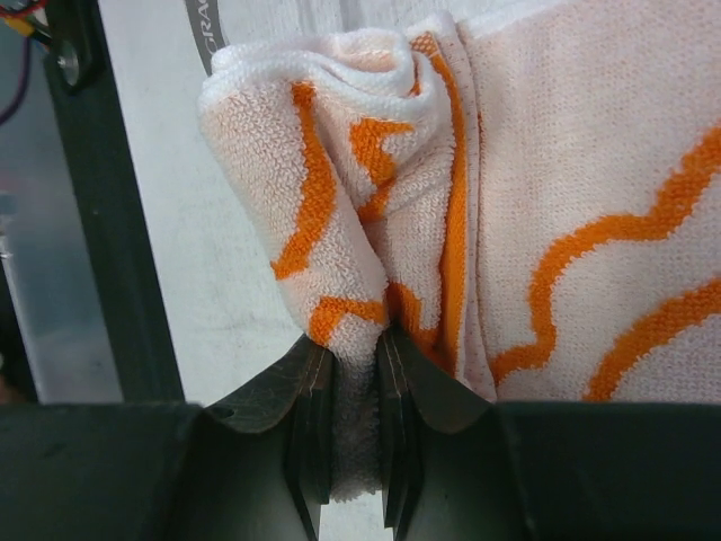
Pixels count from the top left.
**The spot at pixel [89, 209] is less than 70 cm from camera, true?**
Yes

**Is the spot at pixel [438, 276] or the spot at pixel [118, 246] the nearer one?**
The spot at pixel [438, 276]

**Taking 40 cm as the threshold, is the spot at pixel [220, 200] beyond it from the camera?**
No

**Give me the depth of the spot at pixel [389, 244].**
12.4 cm

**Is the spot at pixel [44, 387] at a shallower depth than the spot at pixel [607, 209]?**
No

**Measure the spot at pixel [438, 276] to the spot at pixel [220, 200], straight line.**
14.4 cm

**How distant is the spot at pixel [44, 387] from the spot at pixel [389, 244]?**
75.3 cm

